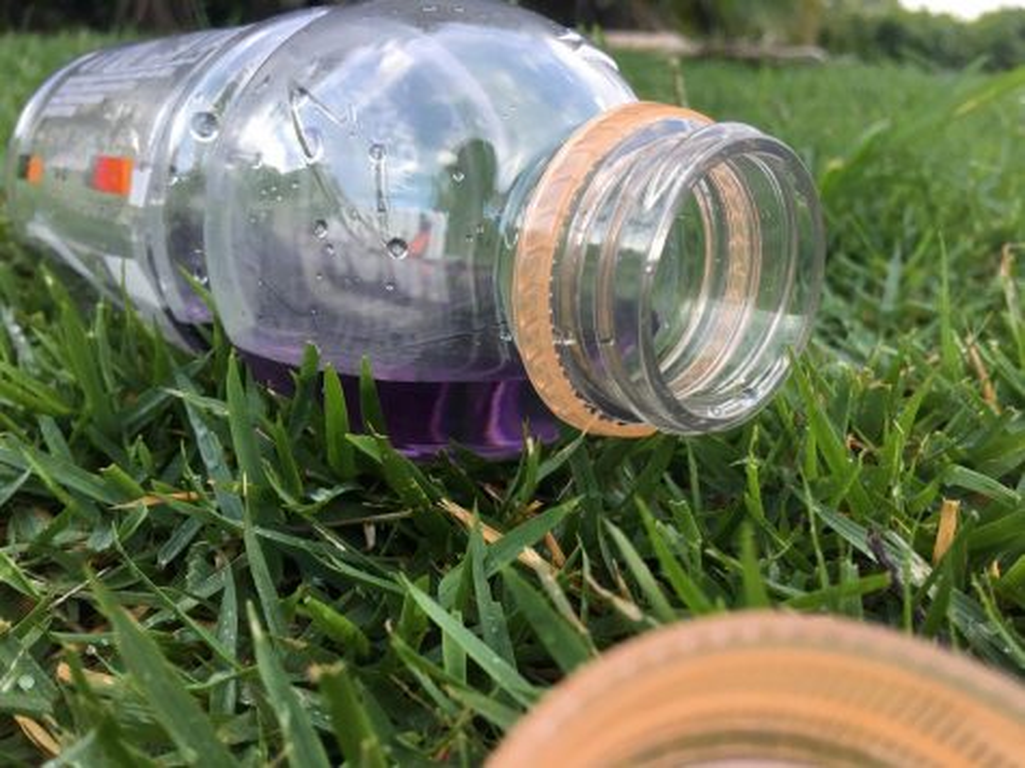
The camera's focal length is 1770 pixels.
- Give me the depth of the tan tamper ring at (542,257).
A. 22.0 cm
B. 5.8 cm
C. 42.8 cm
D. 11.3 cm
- A.
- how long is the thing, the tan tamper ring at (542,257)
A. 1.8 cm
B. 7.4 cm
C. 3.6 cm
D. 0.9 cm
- C.
